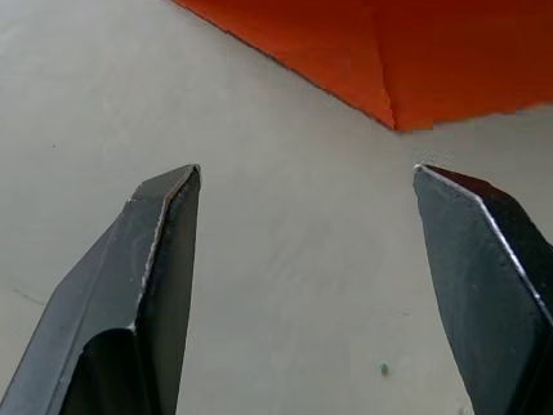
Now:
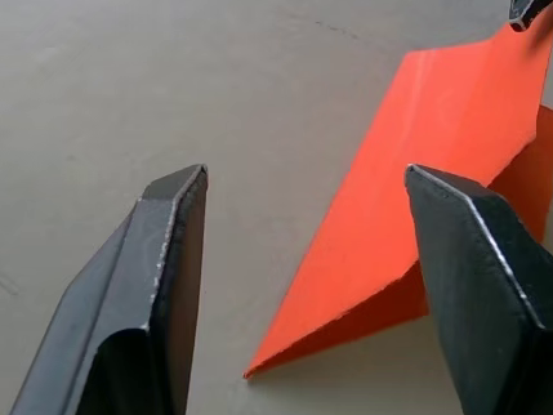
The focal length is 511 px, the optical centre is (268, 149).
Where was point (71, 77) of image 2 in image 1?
[35, 61]
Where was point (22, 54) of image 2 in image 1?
out of view
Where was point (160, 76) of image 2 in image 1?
[126, 34]
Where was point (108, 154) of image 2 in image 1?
[92, 133]
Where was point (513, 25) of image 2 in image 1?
moved
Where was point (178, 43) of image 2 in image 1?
out of view
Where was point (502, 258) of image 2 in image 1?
on the gripper
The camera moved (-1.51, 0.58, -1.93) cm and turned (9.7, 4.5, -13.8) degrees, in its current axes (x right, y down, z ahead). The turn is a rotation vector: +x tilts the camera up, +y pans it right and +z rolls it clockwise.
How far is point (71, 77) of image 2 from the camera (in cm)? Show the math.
Same point in image 1: (35, 61)
Lens distortion: small
Without the rotation = (35, 61) rotated by (-9.7, -4.5, 13.8) degrees = (9, 88)
Disparity in x = 9 - 71 = -62 px
Pixels from centre = 9 - 268 = -259 px
Depth = (focal length * move right - pixels from centre * move ahead) / disparity = (511 * (-1.51) - (-259) * (-1.93)) / (-62) = (-771.61 - 499.87) / (-62) = -1271.48 / (-62) = 20.5 cm
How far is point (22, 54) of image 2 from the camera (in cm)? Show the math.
Same point in image 1: out of view, so can't triangulate
Depth: about 21.0 cm
